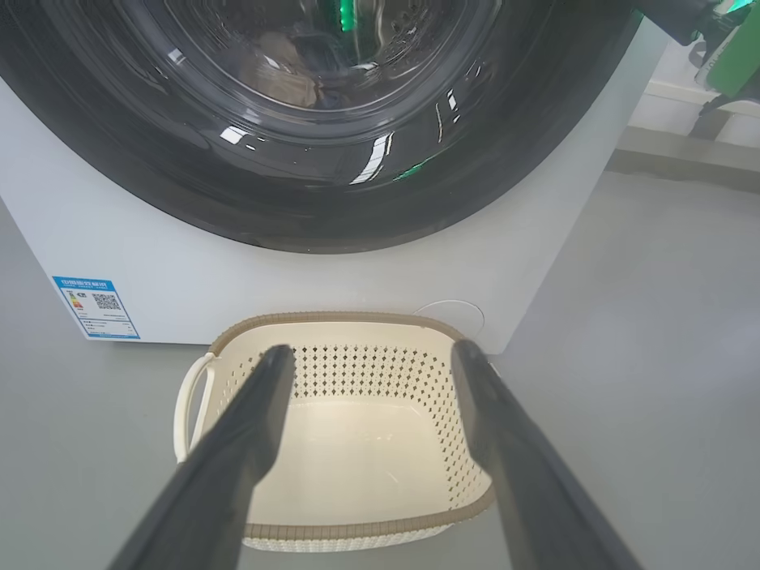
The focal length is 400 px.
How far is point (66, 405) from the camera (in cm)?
46.3
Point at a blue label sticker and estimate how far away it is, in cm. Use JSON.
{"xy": [90, 294], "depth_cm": 44.7}
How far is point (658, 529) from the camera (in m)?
0.439
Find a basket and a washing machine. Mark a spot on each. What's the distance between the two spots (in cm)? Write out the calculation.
Basket: at (374, 479), depth ≈ 44.4 cm
Washing machine: at (259, 156), depth ≈ 33.2 cm
Gap in the image plane ≈ 33.9 cm
Depth gap = 44.4 - 33.2 = 11.2 cm
Total distance = √(gap in the image plane² + depth gap²) = √(33.9² + 11.2²) = 35.7 cm
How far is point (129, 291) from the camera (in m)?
0.445
